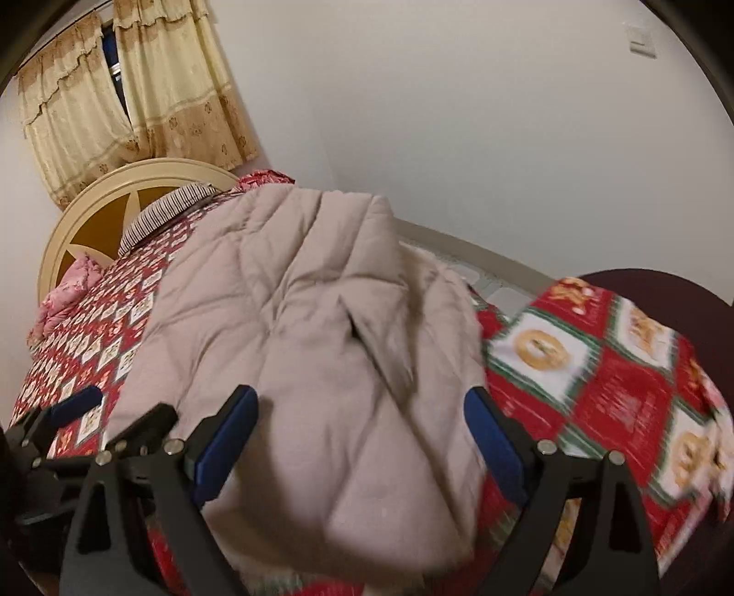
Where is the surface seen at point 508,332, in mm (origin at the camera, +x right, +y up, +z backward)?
(124, -14, -214)

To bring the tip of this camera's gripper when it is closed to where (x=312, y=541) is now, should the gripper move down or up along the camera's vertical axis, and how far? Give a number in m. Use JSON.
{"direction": "down", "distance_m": 0.052}

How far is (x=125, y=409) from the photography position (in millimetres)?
118

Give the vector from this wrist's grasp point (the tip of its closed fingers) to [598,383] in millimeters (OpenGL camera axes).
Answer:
(181, -15, -26)

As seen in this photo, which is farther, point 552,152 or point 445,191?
point 445,191

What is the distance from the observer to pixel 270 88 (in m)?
1.373

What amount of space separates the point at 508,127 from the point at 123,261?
5.917 feet

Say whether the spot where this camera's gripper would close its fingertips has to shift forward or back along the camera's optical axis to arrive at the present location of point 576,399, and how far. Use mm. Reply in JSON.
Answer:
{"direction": "forward", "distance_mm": 26}

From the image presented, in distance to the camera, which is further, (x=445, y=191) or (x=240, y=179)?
(x=240, y=179)

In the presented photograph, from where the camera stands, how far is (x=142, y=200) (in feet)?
4.151

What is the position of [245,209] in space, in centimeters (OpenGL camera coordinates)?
(-11.1, 10.3, -24.5)

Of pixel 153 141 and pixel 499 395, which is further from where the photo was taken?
pixel 153 141

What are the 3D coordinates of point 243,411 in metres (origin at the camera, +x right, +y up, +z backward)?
(-0.043, -0.035, -0.096)

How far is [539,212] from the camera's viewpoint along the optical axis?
0.819 meters

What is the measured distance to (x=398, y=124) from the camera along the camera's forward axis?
1.101 m

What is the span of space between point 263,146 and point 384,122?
895 millimetres

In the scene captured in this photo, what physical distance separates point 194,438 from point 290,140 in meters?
2.057

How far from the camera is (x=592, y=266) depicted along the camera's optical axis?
733 mm

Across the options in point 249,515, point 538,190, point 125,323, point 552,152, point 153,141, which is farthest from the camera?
point 153,141

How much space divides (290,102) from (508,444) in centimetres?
213.1

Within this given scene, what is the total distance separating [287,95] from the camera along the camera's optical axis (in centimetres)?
145.5

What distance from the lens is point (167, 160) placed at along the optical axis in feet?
4.084

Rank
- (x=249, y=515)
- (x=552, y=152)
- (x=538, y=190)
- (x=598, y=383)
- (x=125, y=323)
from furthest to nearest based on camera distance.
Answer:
(x=538, y=190) > (x=552, y=152) > (x=125, y=323) > (x=598, y=383) > (x=249, y=515)

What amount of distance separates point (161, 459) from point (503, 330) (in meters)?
0.241

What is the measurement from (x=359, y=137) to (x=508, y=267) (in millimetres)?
1071

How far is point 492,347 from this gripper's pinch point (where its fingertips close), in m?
0.132

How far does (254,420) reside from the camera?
105 mm
